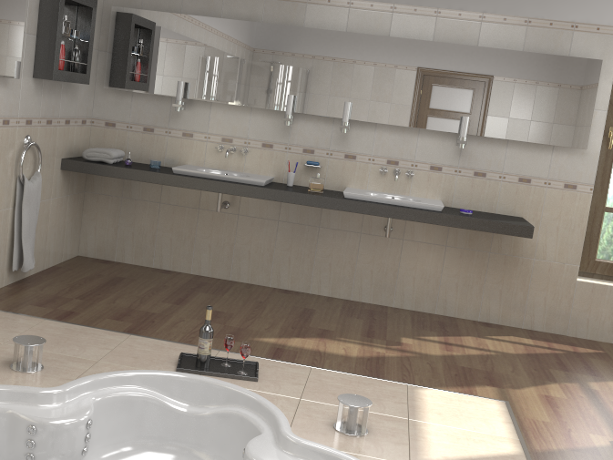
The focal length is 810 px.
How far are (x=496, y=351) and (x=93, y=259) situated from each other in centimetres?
301

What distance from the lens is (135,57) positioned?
5.81 meters

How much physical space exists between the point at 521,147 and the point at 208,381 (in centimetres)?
299

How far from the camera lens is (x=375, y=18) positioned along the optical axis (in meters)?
5.67

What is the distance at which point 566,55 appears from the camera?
557 cm

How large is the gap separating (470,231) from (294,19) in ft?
6.41

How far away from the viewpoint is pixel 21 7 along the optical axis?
4.45 m

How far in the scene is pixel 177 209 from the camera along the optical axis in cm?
601

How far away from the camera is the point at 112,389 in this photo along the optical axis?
12.1ft

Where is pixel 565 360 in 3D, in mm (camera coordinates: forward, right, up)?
(5168, 1598, -805)

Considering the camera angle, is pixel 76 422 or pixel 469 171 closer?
pixel 76 422

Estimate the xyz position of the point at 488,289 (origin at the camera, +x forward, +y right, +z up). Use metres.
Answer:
(5.83, 1.28, -0.42)

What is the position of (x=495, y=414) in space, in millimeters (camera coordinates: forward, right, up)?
(4003, 909, -886)

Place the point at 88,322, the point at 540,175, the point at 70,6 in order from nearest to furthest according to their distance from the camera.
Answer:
the point at 88,322 < the point at 70,6 < the point at 540,175

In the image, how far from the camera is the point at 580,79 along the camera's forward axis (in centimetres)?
550

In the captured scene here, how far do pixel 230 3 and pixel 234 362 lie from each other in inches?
112

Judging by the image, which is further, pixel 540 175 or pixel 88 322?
pixel 540 175

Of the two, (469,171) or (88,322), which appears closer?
(88,322)

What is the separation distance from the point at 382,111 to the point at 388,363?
6.33ft

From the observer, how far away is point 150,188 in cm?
601

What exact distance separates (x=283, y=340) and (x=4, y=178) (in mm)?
1931

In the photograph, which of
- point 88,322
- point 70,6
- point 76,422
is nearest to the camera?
point 76,422

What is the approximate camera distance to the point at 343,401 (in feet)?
11.4
